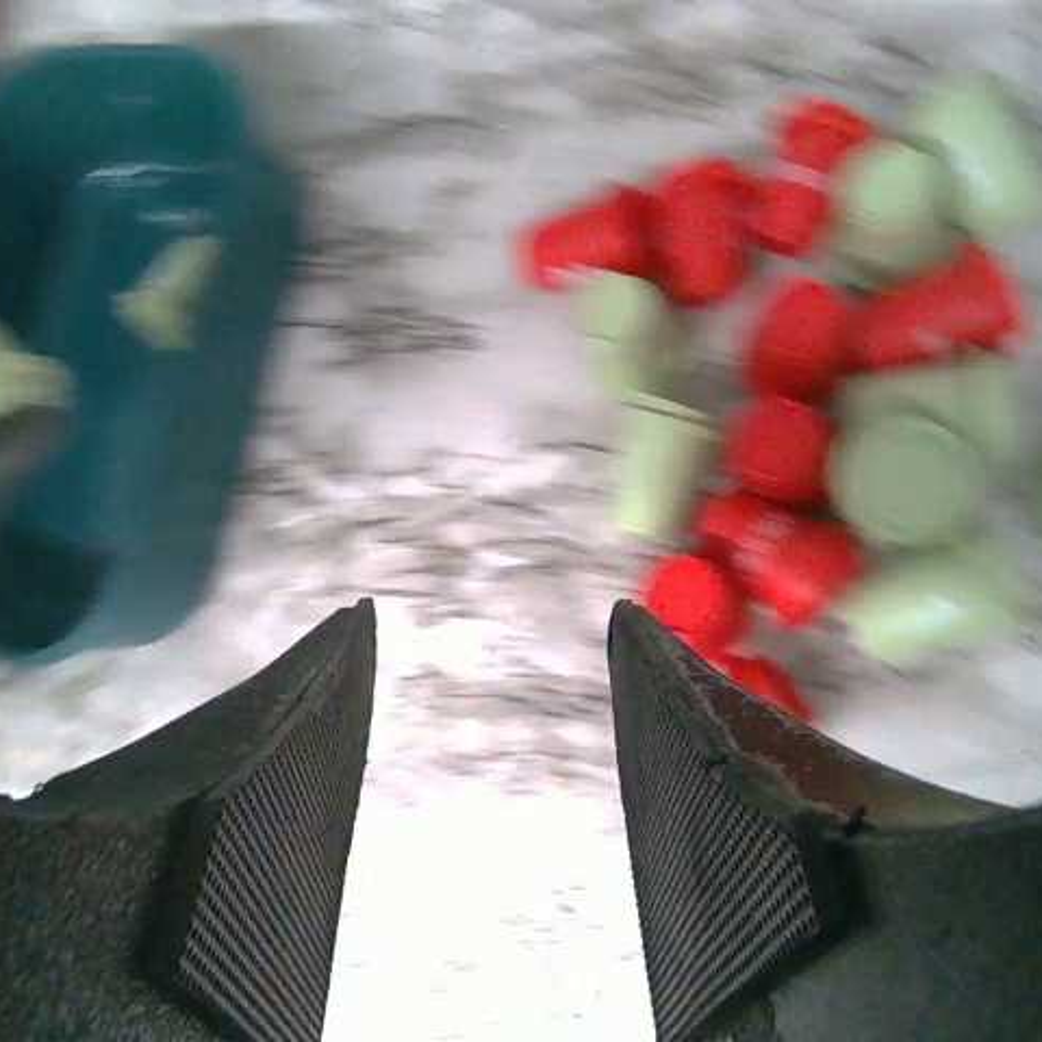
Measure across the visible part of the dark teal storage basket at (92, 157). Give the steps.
Physical size ≈ 23.9 cm
Edges: (100, 45), (148, 638)
Size in the image = √((148 - 100)² + (638 - 45)²) = 595 px
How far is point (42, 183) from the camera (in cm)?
39.4
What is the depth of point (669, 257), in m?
0.288
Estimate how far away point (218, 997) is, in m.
0.072
